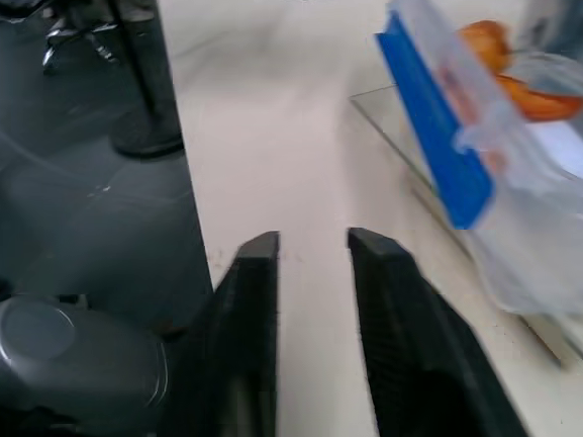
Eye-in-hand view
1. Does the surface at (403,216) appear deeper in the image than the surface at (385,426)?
yes
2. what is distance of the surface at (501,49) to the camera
23.7 cm
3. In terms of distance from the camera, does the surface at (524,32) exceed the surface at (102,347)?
no
